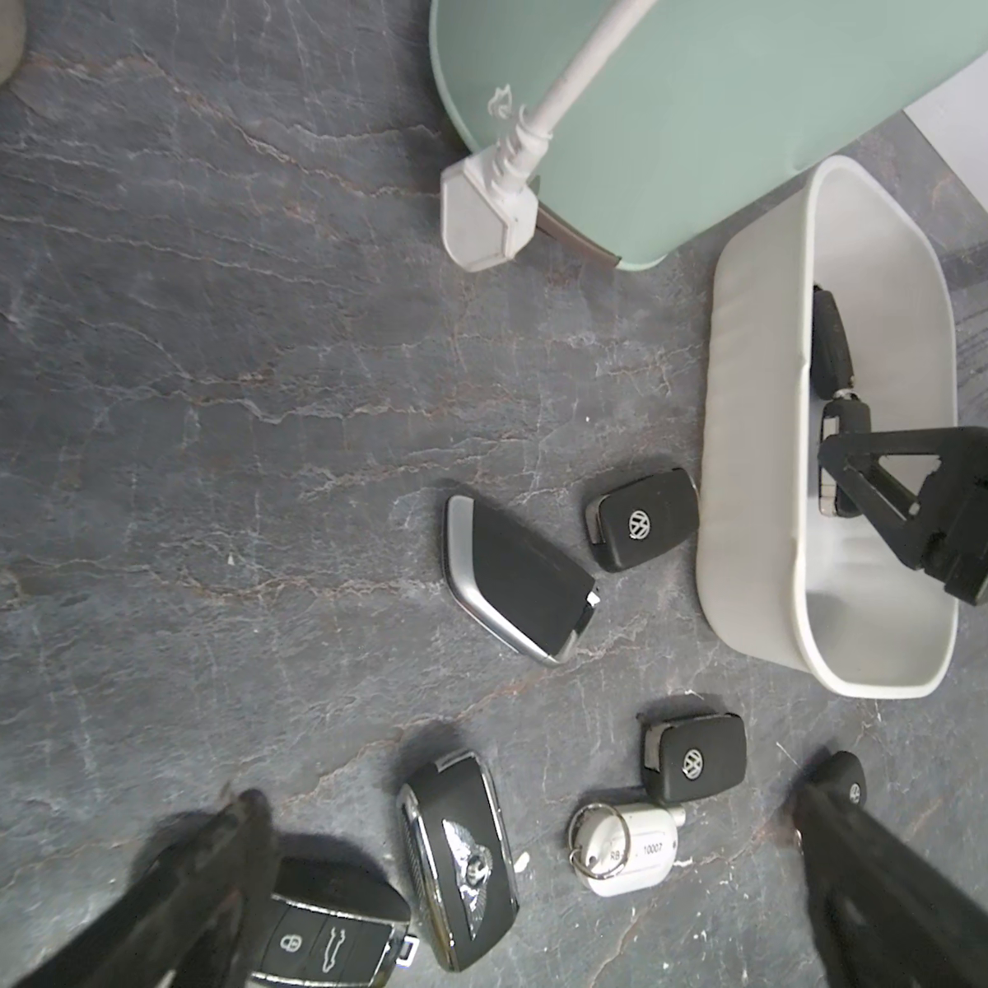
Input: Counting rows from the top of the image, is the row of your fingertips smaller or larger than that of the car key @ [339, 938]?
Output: smaller
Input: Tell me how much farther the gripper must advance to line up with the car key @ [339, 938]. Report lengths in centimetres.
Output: 2.7 centimetres
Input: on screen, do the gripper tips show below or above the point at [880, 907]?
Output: above
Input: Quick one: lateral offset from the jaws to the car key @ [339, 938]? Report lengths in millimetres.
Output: 57 millimetres left
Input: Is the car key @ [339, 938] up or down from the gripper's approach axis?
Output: down
